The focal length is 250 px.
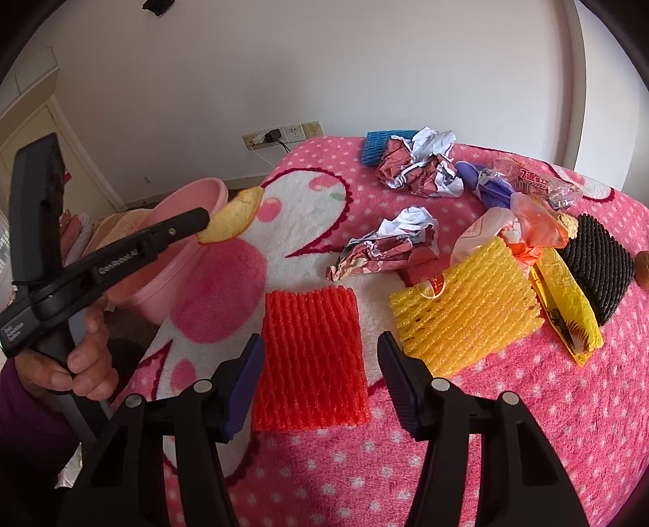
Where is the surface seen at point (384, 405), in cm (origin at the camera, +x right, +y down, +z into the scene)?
(3.4, 7.3, 12.3)

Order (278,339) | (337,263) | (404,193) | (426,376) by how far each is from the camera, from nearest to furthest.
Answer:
(426,376), (278,339), (337,263), (404,193)

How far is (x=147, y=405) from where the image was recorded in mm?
60

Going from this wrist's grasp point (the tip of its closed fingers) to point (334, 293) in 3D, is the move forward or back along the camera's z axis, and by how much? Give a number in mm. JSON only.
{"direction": "forward", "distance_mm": 27}

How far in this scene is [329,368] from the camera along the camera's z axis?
0.129 metres

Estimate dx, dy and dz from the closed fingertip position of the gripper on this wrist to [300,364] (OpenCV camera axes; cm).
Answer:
(-1.4, 1.4, 0.7)

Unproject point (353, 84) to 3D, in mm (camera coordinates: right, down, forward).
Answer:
(106, -666, 680)

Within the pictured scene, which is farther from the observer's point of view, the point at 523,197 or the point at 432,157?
the point at 432,157

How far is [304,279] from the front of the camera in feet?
0.637

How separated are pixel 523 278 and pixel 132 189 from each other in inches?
114.37

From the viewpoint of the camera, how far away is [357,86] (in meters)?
0.684

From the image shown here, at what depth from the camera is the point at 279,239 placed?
9.01 inches

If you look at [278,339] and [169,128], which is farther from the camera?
[169,128]

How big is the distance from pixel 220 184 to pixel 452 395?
315mm

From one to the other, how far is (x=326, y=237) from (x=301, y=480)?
0.185m

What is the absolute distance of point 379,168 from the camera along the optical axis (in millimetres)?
211

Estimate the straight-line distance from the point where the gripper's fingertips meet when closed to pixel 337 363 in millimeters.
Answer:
13

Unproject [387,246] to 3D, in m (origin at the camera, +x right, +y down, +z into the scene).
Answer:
(0.044, -0.020, 0.166)

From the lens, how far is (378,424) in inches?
4.63

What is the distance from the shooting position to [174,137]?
1183 mm

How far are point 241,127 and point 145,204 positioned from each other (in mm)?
1806

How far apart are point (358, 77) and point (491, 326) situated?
89.3 cm

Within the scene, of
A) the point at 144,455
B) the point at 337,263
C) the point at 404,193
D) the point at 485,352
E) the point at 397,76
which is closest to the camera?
the point at 144,455

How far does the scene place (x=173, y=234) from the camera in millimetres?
153

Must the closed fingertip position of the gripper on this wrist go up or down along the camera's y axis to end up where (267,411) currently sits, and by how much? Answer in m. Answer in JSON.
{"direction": "down", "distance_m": 0.040}

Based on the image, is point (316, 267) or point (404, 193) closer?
point (316, 267)

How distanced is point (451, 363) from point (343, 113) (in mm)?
950
